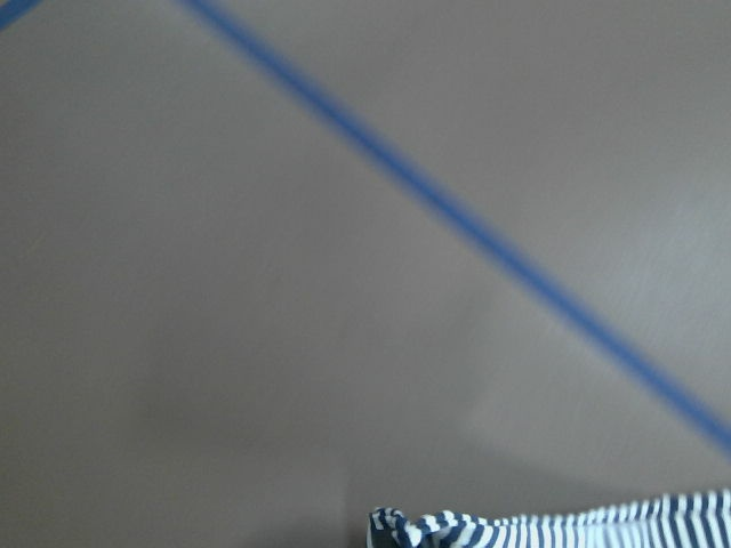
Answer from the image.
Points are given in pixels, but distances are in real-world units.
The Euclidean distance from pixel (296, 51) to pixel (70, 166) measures 11.2 centimetres.
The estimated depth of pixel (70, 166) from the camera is 21.2 centimetres.
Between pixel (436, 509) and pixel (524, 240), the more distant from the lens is pixel (524, 240).
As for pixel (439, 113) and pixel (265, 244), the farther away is pixel (439, 113).
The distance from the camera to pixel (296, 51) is 25.1 centimetres.
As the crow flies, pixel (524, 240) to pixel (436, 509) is 12.1 centimetres.
